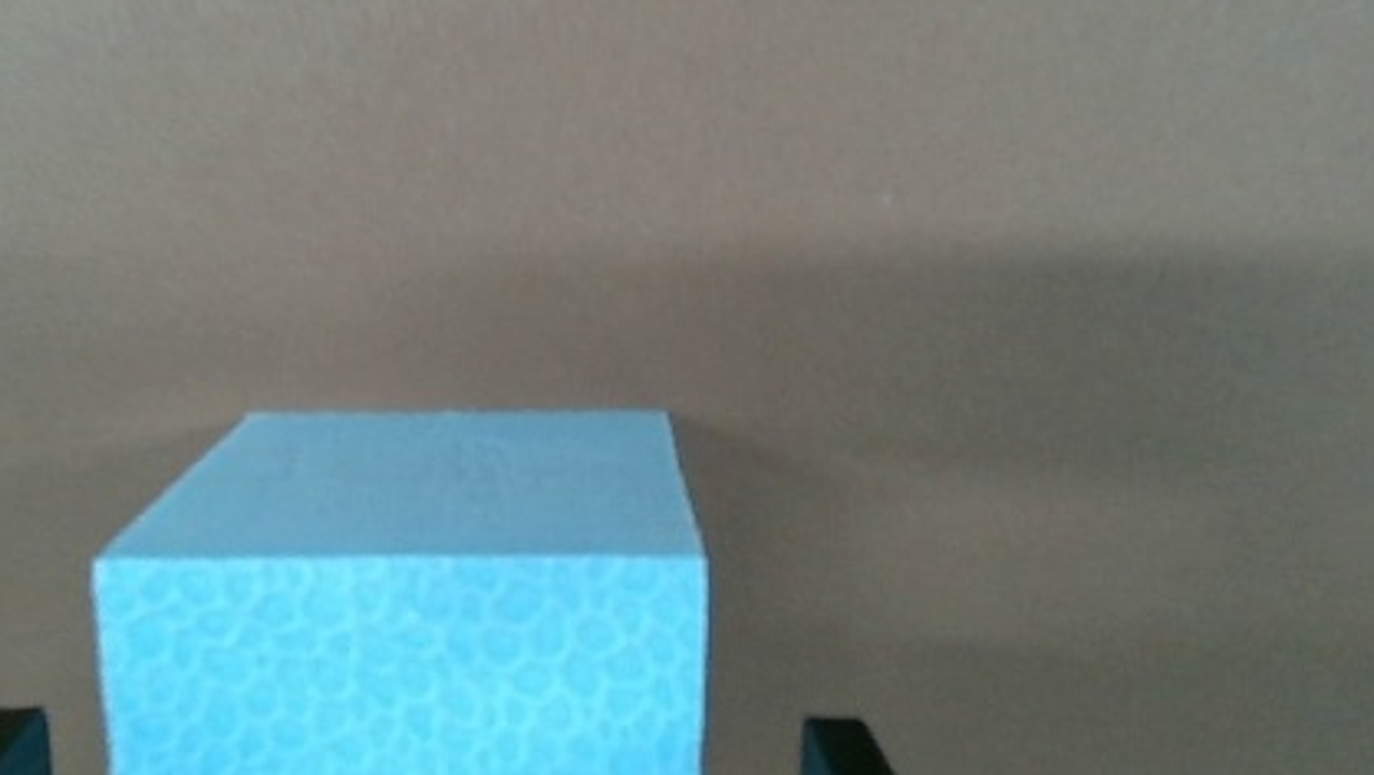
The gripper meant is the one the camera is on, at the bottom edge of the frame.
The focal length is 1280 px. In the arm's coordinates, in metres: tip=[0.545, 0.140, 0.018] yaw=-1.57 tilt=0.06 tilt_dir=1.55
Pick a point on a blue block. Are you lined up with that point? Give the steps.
Blue block: at (400, 641)
Spot straight below the gripper: (438, 746)
Error right in the picture ~ 0.001 m
Error up in the picture ~ 0.030 m
Picture right, in the arm's axes = (cos(yaw), sin(yaw)) = (cos(-1.57), sin(-1.57)) = (0.001, -1.000)
Picture up, in the arm's axes = (-sin(yaw), cos(yaw)) = (1.000, 0.001)
Move = error right * picture right + error up * picture up = 0.001 * (0.001, -1.000) + 0.030 * (1.000, 0.001) = (0.030, -0.001) m
Target = tip + move = (0.545, 0.140) + (0.030, -0.001) = (0.575, 0.139) m
Distance to move = sqrt(0.030**2 + (-0.001)**2) = 0.030 m
Lined up (within 0.02 m)? 0.030 >= 0.02, so no
